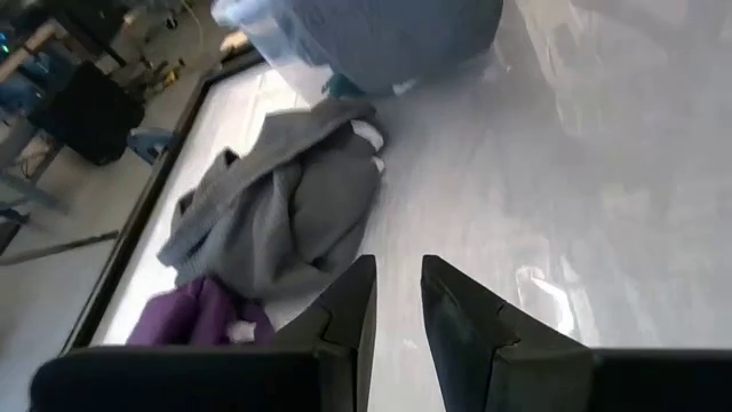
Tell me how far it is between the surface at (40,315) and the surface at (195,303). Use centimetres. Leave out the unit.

276.2

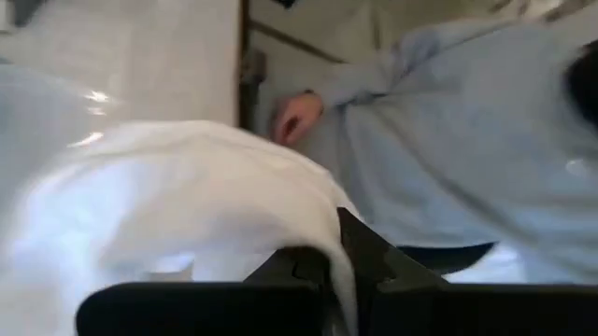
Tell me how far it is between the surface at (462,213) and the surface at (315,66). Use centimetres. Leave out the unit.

138.5

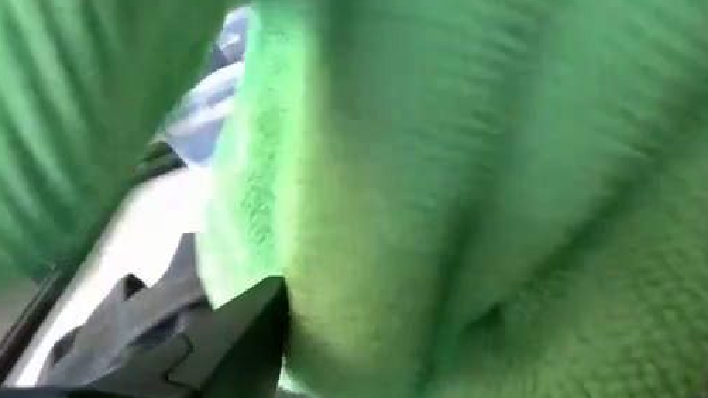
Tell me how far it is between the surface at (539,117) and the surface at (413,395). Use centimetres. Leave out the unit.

5.6

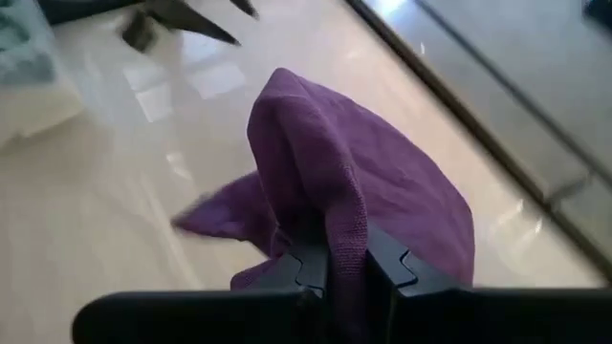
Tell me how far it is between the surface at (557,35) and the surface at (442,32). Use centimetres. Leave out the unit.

79.9

